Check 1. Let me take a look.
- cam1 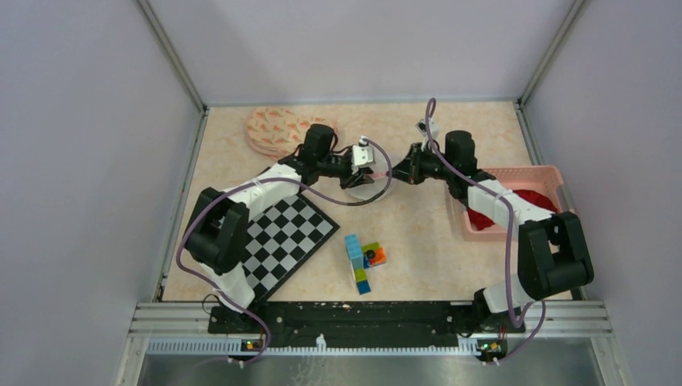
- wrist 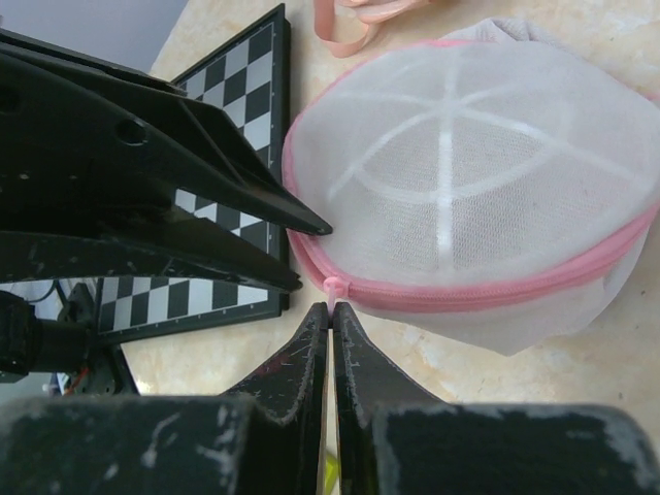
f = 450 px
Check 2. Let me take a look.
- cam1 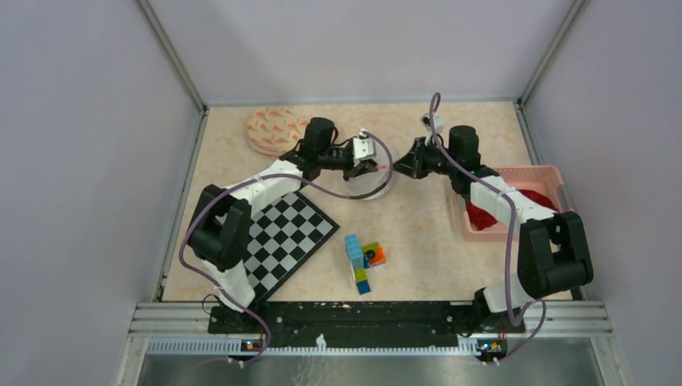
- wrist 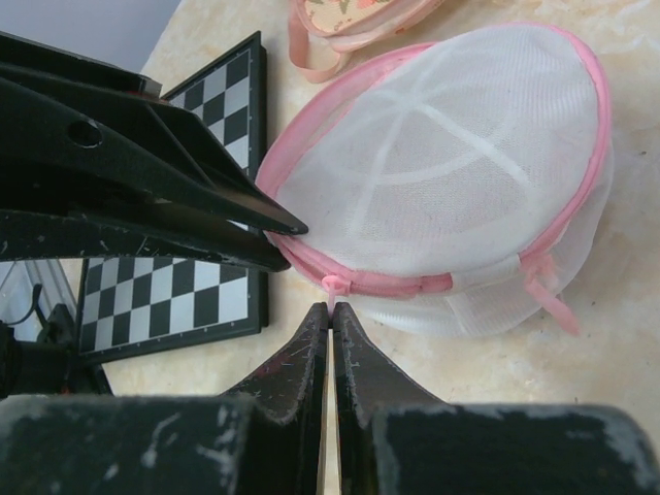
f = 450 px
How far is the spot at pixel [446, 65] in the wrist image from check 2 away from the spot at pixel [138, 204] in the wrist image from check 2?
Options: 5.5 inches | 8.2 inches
5.5 inches
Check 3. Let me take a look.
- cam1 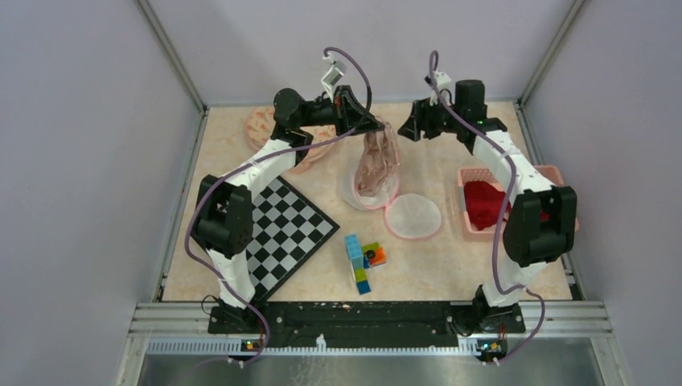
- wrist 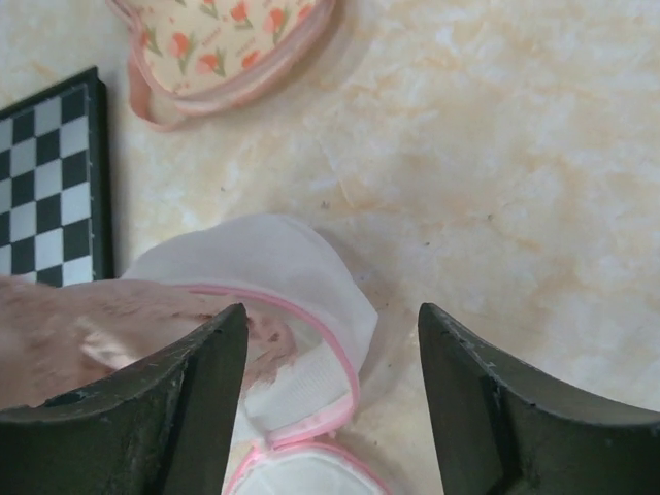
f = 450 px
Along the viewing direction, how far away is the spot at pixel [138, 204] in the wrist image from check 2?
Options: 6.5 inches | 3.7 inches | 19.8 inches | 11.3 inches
6.5 inches
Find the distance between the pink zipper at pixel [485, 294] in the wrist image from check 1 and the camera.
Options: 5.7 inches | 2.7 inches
5.7 inches
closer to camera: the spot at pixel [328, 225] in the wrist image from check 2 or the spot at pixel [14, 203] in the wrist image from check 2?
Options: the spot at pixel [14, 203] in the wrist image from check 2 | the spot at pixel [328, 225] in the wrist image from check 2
the spot at pixel [14, 203] in the wrist image from check 2
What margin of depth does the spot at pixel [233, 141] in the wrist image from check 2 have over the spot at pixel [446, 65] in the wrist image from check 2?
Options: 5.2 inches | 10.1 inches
10.1 inches
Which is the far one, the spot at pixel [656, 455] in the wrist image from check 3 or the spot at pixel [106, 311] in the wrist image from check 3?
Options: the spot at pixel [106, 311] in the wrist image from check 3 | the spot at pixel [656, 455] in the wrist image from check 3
the spot at pixel [106, 311] in the wrist image from check 3
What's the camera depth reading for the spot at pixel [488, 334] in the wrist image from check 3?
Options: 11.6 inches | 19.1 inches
11.6 inches
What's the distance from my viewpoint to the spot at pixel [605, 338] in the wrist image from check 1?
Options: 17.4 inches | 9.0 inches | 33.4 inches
9.0 inches
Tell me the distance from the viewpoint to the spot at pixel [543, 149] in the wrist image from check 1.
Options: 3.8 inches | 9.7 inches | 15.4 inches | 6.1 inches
6.1 inches
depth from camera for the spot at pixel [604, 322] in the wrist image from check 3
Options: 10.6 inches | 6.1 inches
10.6 inches
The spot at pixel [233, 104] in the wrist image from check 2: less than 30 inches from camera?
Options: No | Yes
Yes
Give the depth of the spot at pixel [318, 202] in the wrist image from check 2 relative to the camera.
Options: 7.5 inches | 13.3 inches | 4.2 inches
7.5 inches
